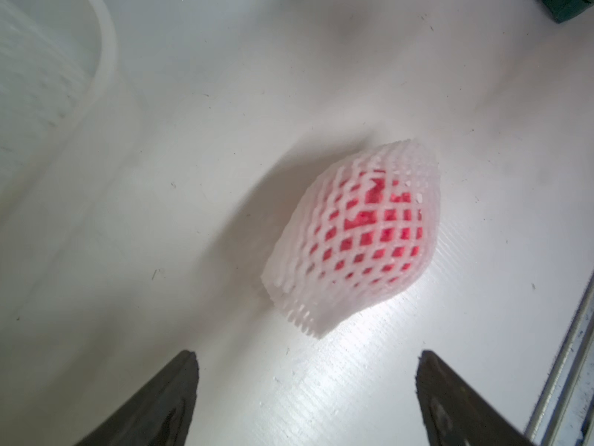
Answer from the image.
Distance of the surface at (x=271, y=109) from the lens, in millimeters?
190 mm
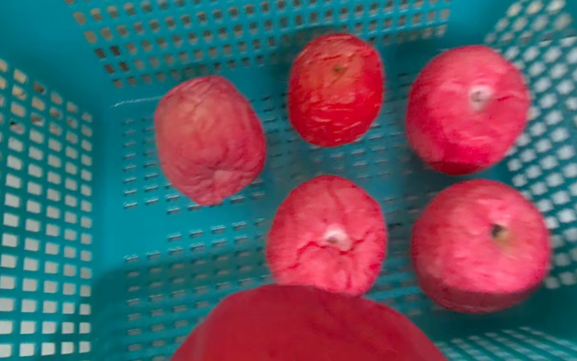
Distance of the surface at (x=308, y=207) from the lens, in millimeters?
239 mm
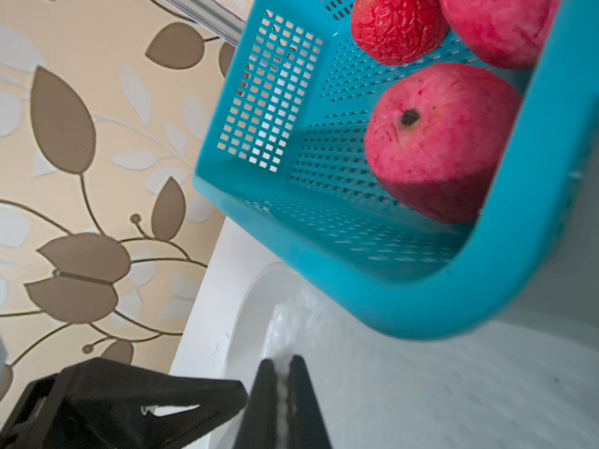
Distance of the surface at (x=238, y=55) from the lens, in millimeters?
347 mm
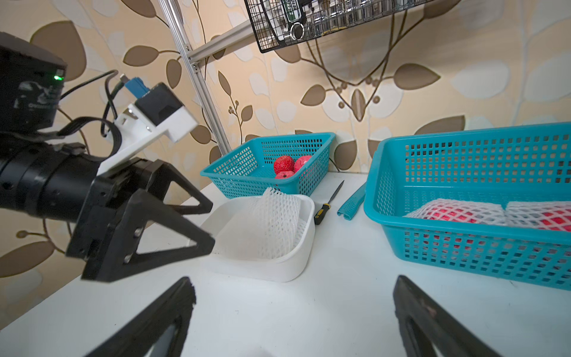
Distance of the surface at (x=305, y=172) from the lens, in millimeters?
465 mm
